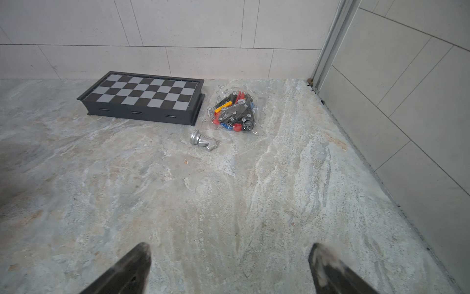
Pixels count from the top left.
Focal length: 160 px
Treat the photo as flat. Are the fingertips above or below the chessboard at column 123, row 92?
Below.
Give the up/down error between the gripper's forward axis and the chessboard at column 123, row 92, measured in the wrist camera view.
4.5 cm up.
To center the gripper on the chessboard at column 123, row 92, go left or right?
Left.
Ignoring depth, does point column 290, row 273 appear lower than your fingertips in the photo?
Yes.
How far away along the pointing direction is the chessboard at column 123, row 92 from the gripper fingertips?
33.7 cm.
